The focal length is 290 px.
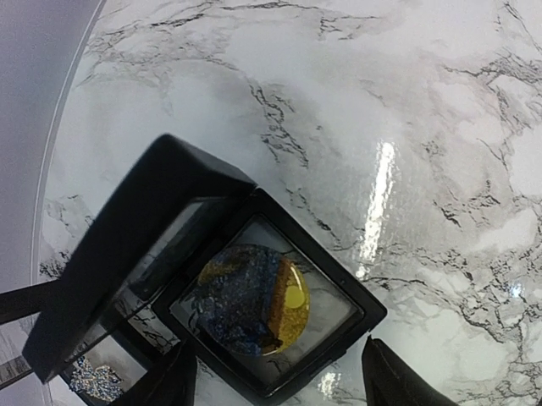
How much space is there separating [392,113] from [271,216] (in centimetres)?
6.6

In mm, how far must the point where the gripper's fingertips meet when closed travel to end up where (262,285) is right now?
27

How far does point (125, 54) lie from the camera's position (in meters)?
0.124

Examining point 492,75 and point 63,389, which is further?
point 63,389

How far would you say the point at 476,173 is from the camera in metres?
0.104

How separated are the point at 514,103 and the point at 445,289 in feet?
0.325

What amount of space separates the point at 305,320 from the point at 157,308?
0.063 meters

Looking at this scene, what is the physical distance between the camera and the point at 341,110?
111 mm

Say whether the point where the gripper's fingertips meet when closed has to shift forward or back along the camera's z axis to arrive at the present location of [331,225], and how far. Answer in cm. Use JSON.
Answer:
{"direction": "forward", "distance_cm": 1.8}

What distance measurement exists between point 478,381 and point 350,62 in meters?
0.167

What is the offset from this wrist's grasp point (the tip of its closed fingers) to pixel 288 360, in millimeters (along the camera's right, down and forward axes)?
(4, 13, 19)

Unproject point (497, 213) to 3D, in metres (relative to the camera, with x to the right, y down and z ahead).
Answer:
(0.100, 0.002, 0.103)

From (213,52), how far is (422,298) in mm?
144

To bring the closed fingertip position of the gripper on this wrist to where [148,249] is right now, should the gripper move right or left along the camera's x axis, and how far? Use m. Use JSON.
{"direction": "left", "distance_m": 0.024}

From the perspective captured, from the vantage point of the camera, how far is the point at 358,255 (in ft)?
0.360

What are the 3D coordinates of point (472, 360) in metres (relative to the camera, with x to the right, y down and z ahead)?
(0.094, 0.073, 0.102)

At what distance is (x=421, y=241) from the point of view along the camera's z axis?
0.107m

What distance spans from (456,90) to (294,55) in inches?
3.00

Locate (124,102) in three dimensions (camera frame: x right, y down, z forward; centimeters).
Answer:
(-7.7, -5.3, 12.3)

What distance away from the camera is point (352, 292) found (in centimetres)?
10.7

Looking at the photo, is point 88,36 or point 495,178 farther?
point 88,36

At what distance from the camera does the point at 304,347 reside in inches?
4.37

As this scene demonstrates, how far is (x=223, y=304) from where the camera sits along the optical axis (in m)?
0.102

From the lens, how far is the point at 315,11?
113 mm
